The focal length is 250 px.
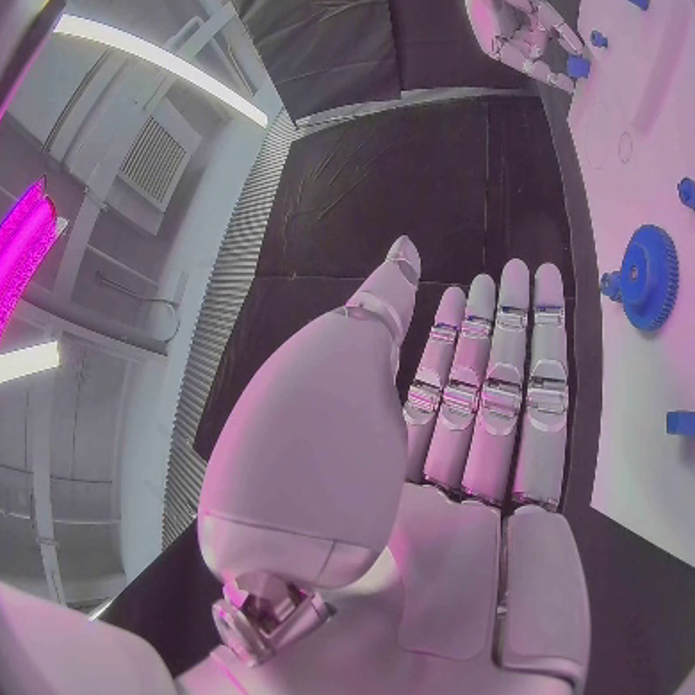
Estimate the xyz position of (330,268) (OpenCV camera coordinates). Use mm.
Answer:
(-65, -237, 882)

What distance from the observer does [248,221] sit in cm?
124.2

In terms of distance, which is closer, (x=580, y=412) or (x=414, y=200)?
(x=580, y=412)

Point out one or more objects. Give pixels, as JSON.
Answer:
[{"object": "blue gear", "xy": [649, 275]}]

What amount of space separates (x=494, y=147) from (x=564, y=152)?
2.021ft

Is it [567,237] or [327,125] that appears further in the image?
[327,125]

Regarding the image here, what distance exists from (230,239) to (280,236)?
0.455m

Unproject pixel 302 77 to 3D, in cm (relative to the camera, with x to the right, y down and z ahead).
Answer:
(-26.0, -108.4, 92.1)

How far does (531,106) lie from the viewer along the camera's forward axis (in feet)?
2.034

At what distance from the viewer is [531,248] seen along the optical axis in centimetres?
55.3

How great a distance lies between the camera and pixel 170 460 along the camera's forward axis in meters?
1.152

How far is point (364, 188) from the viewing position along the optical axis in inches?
35.09

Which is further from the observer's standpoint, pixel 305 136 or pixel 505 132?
pixel 305 136

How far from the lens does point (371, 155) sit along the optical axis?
0.916 metres

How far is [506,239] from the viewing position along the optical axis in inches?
23.41

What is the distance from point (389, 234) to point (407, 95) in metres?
0.724

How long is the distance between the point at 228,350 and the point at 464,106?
1384 mm

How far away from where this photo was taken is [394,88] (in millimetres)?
922
